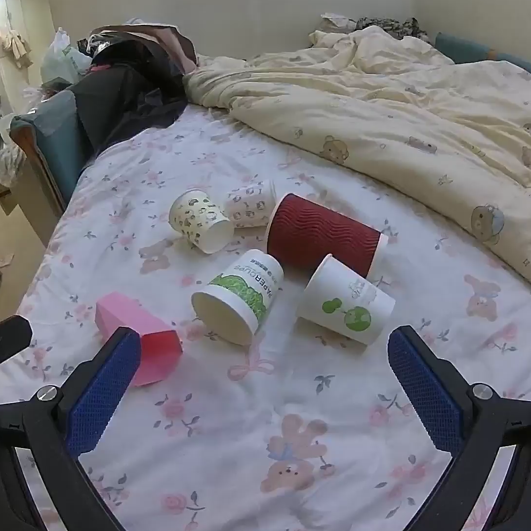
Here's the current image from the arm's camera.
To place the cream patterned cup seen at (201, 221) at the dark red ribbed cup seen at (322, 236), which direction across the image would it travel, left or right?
right
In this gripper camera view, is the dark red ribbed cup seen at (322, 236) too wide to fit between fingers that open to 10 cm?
no
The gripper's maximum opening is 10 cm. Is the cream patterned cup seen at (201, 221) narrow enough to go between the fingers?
yes
